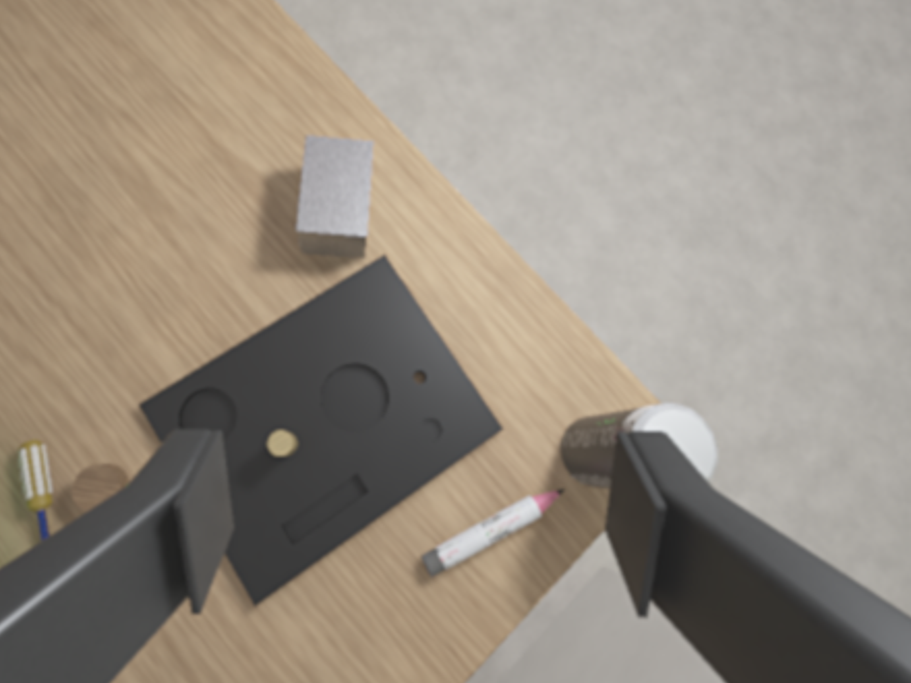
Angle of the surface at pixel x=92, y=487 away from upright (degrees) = 90
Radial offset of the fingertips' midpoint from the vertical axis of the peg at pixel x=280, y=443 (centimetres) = 5.9
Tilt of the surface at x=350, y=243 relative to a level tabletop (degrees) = 88
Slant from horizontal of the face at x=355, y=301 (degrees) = 0
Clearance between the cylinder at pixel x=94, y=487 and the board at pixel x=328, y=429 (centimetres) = 3.2
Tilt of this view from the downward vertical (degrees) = 14
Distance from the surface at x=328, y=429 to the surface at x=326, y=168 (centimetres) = 19.4
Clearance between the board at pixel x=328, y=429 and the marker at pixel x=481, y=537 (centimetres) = 3.8
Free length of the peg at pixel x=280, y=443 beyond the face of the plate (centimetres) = 3.8
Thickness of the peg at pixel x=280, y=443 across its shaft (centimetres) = 1.6
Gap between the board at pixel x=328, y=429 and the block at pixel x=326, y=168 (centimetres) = 0.8
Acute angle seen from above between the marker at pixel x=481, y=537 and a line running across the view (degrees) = 27
